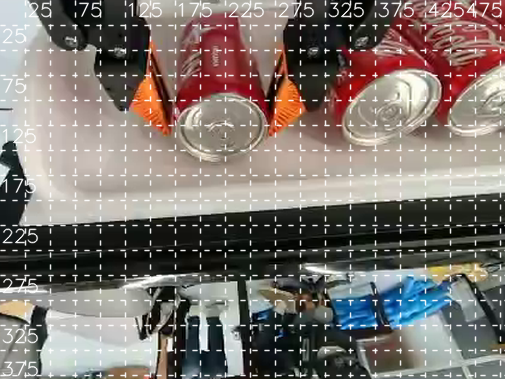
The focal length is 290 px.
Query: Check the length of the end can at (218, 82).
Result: 100 mm.
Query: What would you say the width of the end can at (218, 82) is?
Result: 50 mm.
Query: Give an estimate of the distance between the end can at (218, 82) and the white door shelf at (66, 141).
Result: 101 mm.
